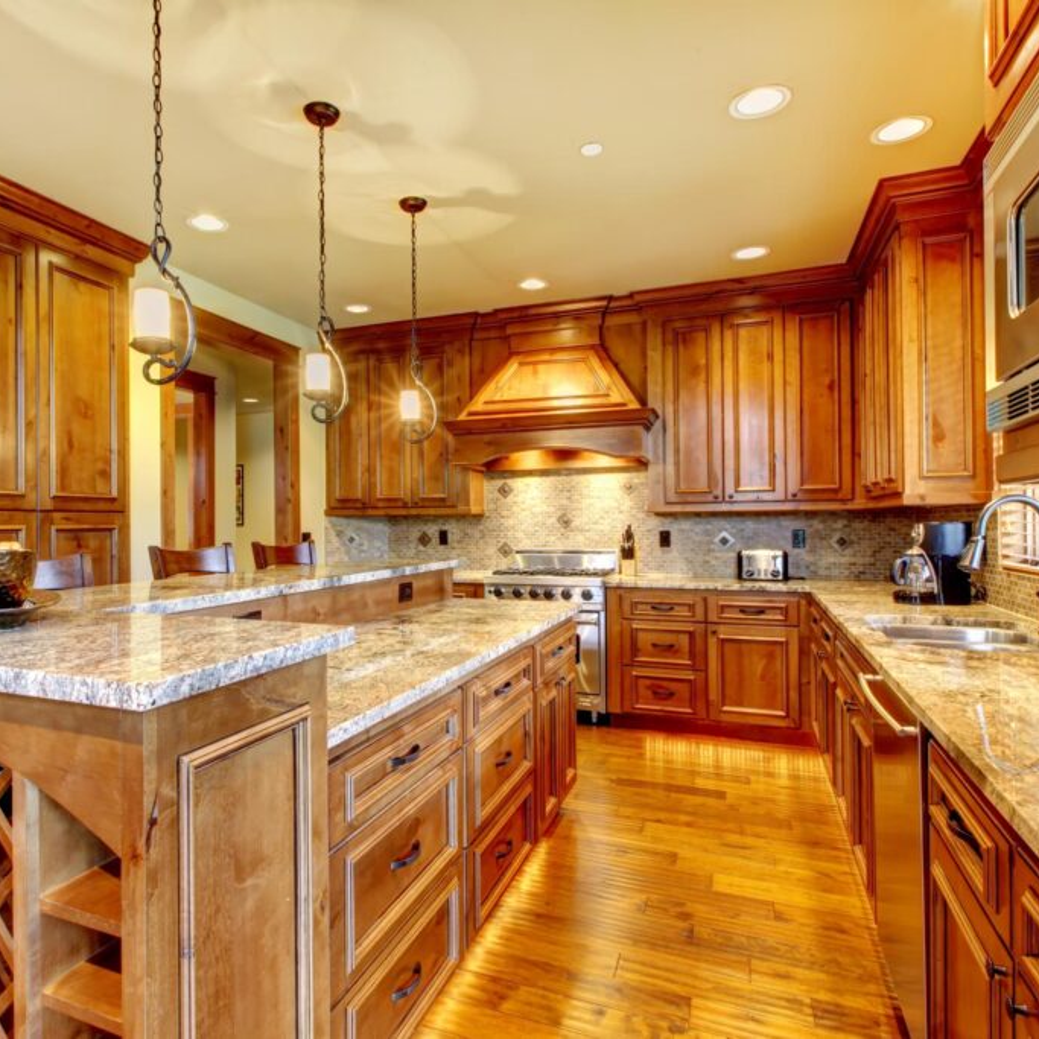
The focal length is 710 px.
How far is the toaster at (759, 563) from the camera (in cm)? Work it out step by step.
Edges: (736, 565), (788, 565)
Real size ≈ 31.7 cm
Size in the image = 788 - 736 = 52 px
Distance from the camera = focal length × real size / size in the image = 710 × 31.7 / 52 = 432.8 cm
